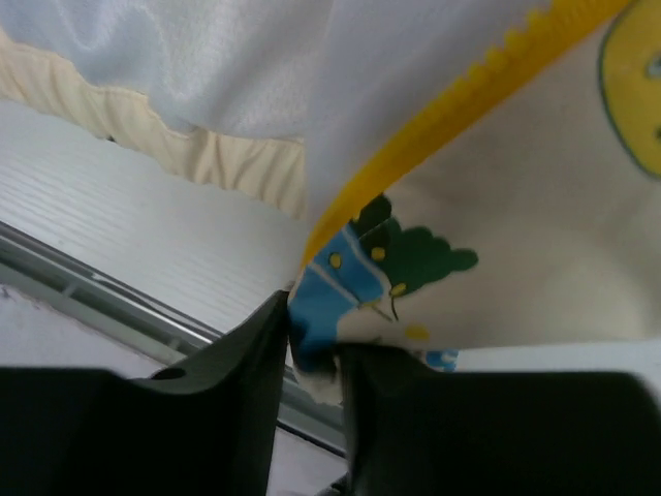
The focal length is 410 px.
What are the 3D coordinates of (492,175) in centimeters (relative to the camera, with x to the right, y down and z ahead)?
(3.6, -1.8, 8.9)

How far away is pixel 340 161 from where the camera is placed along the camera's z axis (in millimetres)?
109

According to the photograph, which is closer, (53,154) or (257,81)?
(257,81)

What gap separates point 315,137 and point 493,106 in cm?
4.8

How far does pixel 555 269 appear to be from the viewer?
9.7 cm

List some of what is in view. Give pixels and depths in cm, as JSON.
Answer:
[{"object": "yellow zipper teeth", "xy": [465, 98], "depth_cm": 8.8}]

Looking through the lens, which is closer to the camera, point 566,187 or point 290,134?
point 566,187

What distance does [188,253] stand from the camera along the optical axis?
0.547 feet

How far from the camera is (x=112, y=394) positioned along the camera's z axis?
0.122 ft

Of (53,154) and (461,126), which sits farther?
(53,154)

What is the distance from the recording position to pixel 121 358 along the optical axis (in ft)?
0.732

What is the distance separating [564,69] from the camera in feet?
0.252

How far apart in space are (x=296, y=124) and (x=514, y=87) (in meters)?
0.059

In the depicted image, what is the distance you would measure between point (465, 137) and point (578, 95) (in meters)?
0.022

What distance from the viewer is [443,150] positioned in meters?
0.088

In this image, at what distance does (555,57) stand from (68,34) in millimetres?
133

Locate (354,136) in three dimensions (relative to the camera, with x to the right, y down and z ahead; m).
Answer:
(0.006, -0.031, 0.105)

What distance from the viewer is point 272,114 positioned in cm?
11.7
